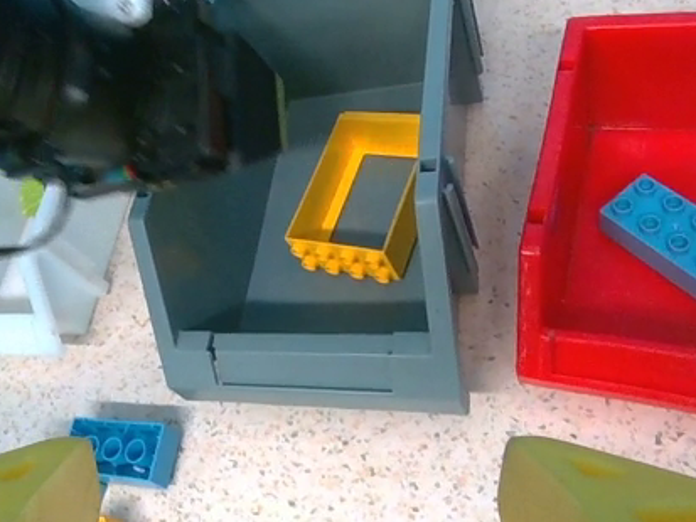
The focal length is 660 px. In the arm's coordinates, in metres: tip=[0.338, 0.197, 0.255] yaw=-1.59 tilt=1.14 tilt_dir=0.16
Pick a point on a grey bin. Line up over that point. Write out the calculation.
Grey bin: pixel (319, 369)
Going straight down, the gripper lands: below the picture
Gap right in the picture: about -0.059 m
Gap up in the picture: about 0.106 m
Picture right, in the arm's axes = (cos(yaw), sin(yaw)) = (cos(-1.59), sin(-1.59)) = (-0.019, -1.000)
Picture up, in the arm's axes = (-sin(yaw), cos(yaw)) = (1.000, -0.019)
Move = gap right * picture right + gap up * picture up = -0.059 * (-0.019, -1.000) + 0.106 * (1.000, -0.019) = (0.107, 0.057) m
New position = tip + move = (0.338, 0.197) + (0.107, 0.057) = (0.445, 0.254) m
Distance to move = sqrt(0.107^2 + 0.057^2) = 0.121 m
Lined up already (within 0.02 m)? 0.121 >= 0.02, so no
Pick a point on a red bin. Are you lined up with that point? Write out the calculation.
Red bin: pixel (555, 354)
Going straight down, the gripper lands: below the picture
Gap right in the picture: about 0.045 m
Gap up in the picture: about 0.100 m
Picture right, in the arm's axes = (cos(yaw), sin(yaw)) = (cos(-1.59), sin(-1.59)) = (-0.019, -1.000)
Picture up, in the arm's axes = (-sin(yaw), cos(yaw)) = (1.000, -0.019)
Move = gap right * picture right + gap up * picture up = 0.045 * (-0.019, -1.000) + 0.100 * (1.000, -0.019) = (0.099, -0.047) m
New position = tip + move = (0.338, 0.197) + (0.099, -0.047) = (0.437, 0.150) m
Distance to move = sqrt(0.099^2 + (-0.047)^2) = 0.110 m
Lined up (within 0.02 m)? 0.110 >= 0.02, so no
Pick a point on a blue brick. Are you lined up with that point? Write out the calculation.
Blue brick: pixel (678, 236)
Going straight down, the gripper lands: below the picture
Gap right in the picture: about 0.114 m
Gap up in the picture: about 0.155 m
Picture right, in the arm's axes = (cos(yaw), sin(yaw)) = (cos(-1.59), sin(-1.59)) = (-0.019, -1.000)
Picture up, in the arm's axes = (-sin(yaw), cos(yaw)) = (1.000, -0.019)
Move = gap right * picture right + gap up * picture up = 0.114 * (-0.019, -1.000) + 0.155 * (1.000, -0.019) = (0.153, -0.117) m
New position = tip + move = (0.338, 0.197) + (0.153, -0.117) = (0.491, 0.080) m
Distance to move = sqrt(0.153^2 + (-0.117)^2) = 0.193 m
Lined up (within 0.02 m)? 0.193 >= 0.02, so no
